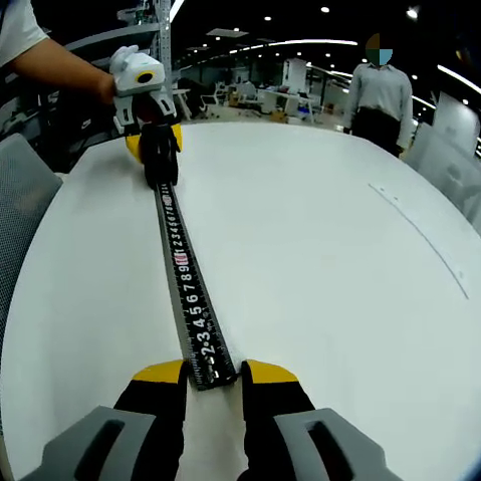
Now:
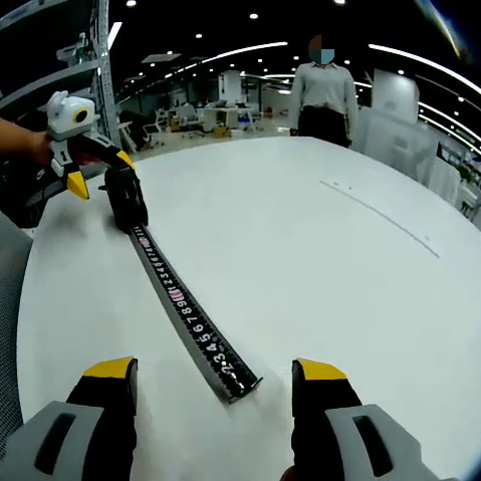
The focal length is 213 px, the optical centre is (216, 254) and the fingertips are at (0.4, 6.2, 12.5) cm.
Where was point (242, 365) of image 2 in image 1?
[225, 352]
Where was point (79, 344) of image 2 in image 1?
[75, 290]
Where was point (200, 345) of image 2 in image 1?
[187, 317]
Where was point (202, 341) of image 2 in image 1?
[191, 314]
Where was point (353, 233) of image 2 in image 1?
[389, 245]
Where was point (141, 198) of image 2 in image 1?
[173, 155]
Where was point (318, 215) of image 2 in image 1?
[356, 216]
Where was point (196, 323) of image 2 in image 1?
[191, 293]
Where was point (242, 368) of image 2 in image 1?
[223, 355]
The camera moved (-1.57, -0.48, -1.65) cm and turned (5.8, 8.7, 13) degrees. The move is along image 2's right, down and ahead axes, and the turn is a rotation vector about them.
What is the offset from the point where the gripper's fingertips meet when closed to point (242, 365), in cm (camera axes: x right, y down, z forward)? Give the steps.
Match in image 1: (225, 352)
Lens distortion: noticeable, but triangulation still works here
Without the rotation = (225, 352) rotated by (-5.8, -8.7, -13) degrees = (218, 378)
Disparity in x = 218 - 242 = -24 px
Pixels from centre = 218 - 216 = 2 px
Depth = (focal length · move right - pixels from centre · move ahead) / disparity = (213 · (-1.57) - 2 · (-1.65)) / (-24) = (-334.41 - (-3.3)) / (-24) = -331.11 / (-24) = 13.8 cm
Right of the camera ≈ 1.9 cm
Down from the camera ≈ 8.0 cm
From the fingertips = (right, down, depth) - fingertips = (1.9, 8.0, 13.8) - (0.4, 6.2, 12.5) = (1.5, 1.8, 1.3) cm
Is that point where the fingertips would close? maybe
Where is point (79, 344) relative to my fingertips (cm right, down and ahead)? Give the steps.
Match in image 1: (75, 290)
Lens distortion: too large to triangulate
Depth ≈ 15.5 cm
Right of the camera ≈ -12.6 cm
Down from the camera ≈ 8.4 cm
From the fingertips = (right, down, depth) - fingertips = (-12.6, 8.4, 15.5) - (0.4, 6.2, 12.5) = (-13.0, 2.2, 3.0) cm
Is that point where the fingertips would close? no
